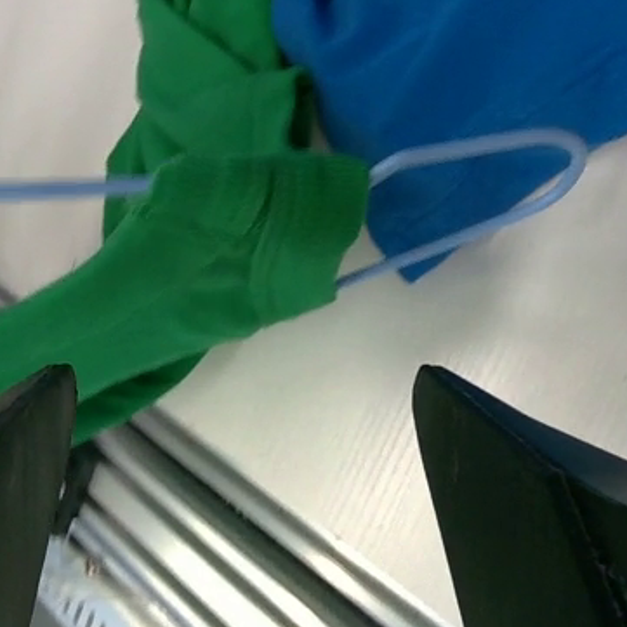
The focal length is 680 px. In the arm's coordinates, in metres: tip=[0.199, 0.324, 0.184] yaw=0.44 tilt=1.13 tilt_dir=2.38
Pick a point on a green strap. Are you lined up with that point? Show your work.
Green strap: pixel (209, 263)
Going straight down, the gripper lands at: (500, 381)
Gap right in the image ≈ -0.020 m
Gap up in the image ≈ 0.031 m
Image right, in the arm's axes = (cos(yaw), sin(yaw)) = (cos(0.44), sin(0.44)) = (0.905, 0.426)
Image up, in the arm's axes = (-sin(yaw), cos(yaw)) = (-0.426, 0.905)
Move = gap right · image right + gap up · image up = -0.020 · (0.905, 0.426) + 0.031 · (-0.426, 0.905) = (-0.031, 0.020) m
Target = tip + move = (0.199, 0.324) + (-0.031, 0.020) = (0.168, 0.344) m
Distance to move = √((-0.031)² + 0.020²) = 0.037 m
Lined up (within 0.02 m)? 0.037 ≥ 0.02, so no
